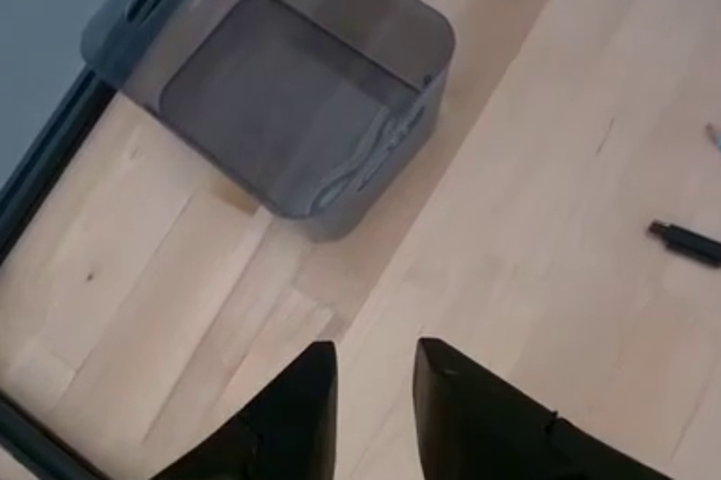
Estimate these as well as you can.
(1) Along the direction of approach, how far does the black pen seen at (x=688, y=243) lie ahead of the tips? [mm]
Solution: 224mm
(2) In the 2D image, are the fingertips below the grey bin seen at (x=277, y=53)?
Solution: yes
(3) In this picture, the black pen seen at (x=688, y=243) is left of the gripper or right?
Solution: right
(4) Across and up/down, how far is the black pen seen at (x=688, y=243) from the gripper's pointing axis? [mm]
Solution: right by 197mm, then down by 47mm
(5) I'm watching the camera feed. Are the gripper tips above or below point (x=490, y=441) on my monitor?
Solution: above
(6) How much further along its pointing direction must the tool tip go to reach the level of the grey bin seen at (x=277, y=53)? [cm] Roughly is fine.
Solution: 35cm
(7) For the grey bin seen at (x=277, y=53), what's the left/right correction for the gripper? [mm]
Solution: left by 39mm
